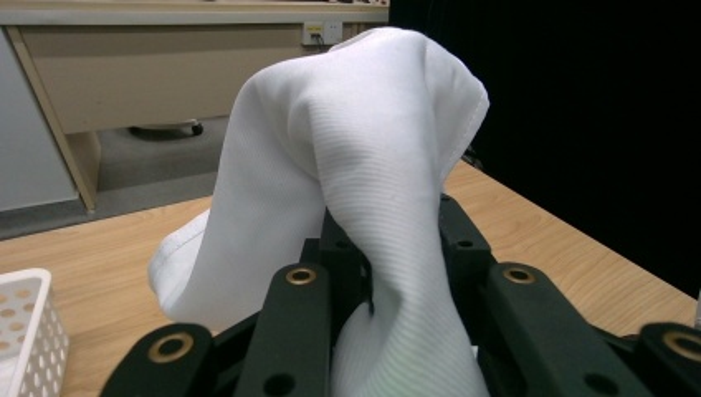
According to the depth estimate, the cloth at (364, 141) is 3 in from the camera.
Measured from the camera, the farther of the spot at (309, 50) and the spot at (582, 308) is the spot at (309, 50).
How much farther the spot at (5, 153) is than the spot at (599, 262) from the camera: 29 in.
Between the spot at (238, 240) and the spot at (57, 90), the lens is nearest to the spot at (238, 240).
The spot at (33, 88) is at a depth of 44 in.
